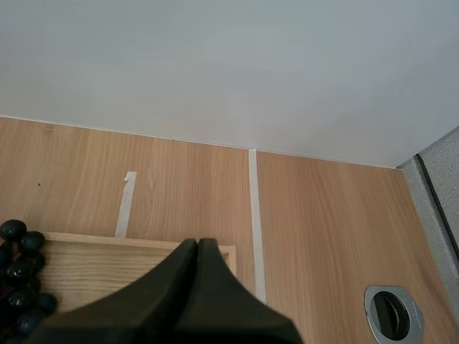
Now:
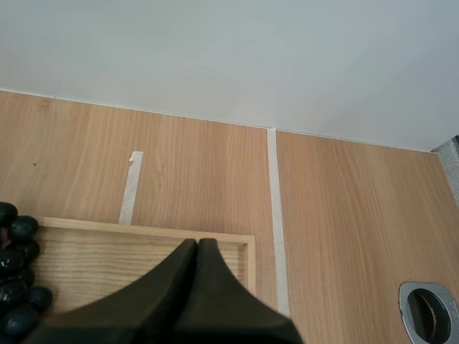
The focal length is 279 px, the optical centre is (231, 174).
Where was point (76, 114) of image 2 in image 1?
[76, 138]
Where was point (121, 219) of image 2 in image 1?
[117, 233]
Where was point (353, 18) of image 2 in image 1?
[315, 62]
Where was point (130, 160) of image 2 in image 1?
[125, 179]
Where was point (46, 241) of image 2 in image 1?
[51, 253]
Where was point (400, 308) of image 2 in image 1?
[365, 309]
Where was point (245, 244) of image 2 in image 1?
[227, 254]
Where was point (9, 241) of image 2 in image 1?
[20, 254]
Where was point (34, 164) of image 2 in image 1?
[39, 184]
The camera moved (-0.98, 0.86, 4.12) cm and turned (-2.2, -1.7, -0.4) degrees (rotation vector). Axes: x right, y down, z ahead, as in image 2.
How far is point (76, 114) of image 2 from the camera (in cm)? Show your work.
Match in image 1: (76, 138)
Lens distortion: small
Corrected for the turn = (76, 138) rotated by (2.2, 1.7, 0.4) degrees = (86, 127)
Disparity in y = 127 - 114 = 13 px
Pixels from centre = 127 - 174 = -47 px
Depth = (focal length * move down - pixels from centre * move ahead) / disparity = (279 * 0.86 - (-47) * 4.12) / 13 = (239.94 - (-193.64)) / 13 = 433.58 / 13 = 33.4 cm
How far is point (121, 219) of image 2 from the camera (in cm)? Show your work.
Match in image 1: (117, 233)
Lens distortion: small
Corrected for the turn = (117, 233) rotated by (2.2, 1.7, 0.4) degrees = (127, 221)
Disparity in x = 127 - 121 = 6 px, too small to triangulate
Estimated depth ~ 28.3 cm
